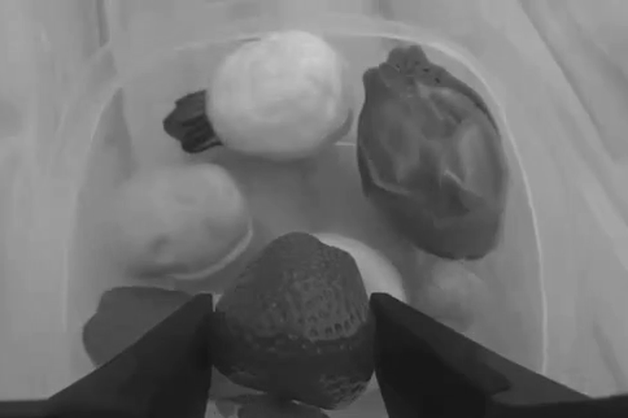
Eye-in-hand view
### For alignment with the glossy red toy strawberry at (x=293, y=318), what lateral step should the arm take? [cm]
left 0.2 cm

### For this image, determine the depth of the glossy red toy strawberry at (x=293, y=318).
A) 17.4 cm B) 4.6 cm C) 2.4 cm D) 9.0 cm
D)

